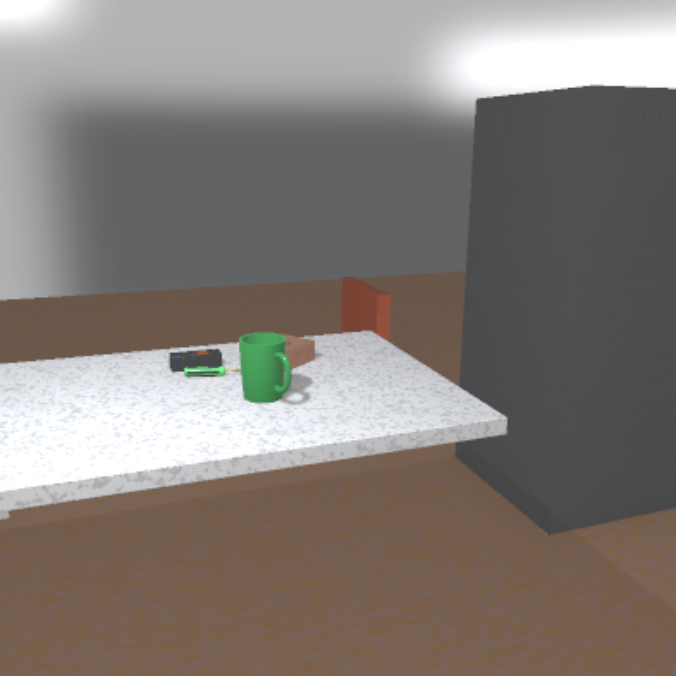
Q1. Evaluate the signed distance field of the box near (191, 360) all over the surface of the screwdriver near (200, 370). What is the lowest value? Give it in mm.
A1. 23

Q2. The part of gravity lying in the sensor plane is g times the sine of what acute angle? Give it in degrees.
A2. 74

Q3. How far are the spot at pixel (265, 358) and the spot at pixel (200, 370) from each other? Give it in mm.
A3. 190

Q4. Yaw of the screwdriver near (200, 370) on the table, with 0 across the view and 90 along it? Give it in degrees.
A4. 8

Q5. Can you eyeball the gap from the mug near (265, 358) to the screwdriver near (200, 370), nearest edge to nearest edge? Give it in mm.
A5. 74

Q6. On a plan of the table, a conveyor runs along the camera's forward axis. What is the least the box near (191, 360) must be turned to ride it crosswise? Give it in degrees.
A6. 21

